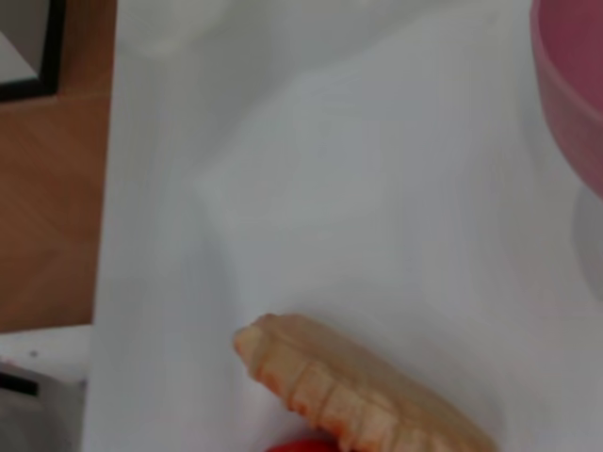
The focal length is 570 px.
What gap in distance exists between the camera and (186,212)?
0.343 m

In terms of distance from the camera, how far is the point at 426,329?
0.984 ft

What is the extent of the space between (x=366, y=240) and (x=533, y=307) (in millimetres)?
94

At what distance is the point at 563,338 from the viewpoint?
11.46 inches

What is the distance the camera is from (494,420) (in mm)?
279

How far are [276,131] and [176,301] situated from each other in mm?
122

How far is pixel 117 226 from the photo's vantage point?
346mm

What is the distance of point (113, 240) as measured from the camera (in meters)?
0.342

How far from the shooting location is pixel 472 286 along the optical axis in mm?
306

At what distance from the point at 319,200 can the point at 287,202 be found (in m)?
0.019

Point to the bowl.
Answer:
(569, 94)

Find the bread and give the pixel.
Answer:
(359, 391)

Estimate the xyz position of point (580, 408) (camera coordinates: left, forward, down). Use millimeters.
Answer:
(-131, 277, 87)

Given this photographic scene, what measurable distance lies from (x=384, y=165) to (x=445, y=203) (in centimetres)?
4.3

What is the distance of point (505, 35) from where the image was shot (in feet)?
1.218

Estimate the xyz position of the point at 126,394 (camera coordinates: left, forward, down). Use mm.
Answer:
(97, 307, 89)
